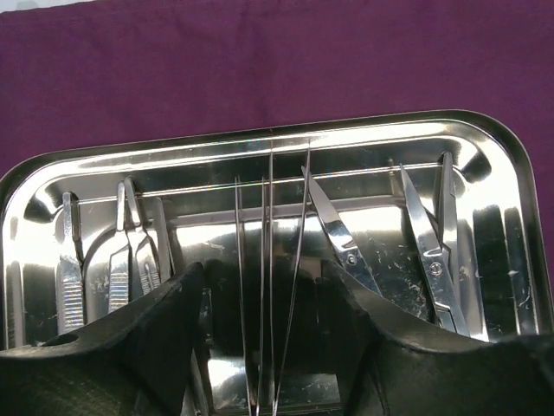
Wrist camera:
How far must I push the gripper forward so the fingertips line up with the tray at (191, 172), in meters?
About 0.039 m.
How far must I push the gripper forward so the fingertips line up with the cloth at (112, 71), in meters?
About 0.082 m.
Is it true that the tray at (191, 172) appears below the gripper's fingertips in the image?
No.
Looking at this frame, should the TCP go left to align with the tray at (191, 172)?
yes
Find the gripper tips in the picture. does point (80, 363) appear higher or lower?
Point (80, 363) is lower in the picture.
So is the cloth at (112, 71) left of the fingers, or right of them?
For the cloth at (112, 71), it's left.
